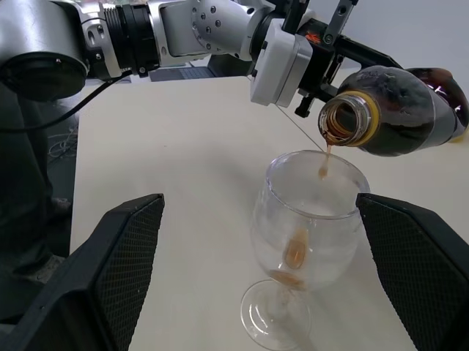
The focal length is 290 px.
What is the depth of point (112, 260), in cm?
6.3
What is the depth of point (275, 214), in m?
0.17
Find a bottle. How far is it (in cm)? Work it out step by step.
Pixel: (388, 111)
Edges: (391, 156), (396, 68)
Span in pixels = sqrt((396 - 391)^2 + (156 - 68)^2) = 88 px
True span ≈ 5.3 cm
Distance = focal length * true span / span in pixels = 290 * 5.3 / 88 = 17.5 cm
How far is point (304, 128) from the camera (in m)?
0.53
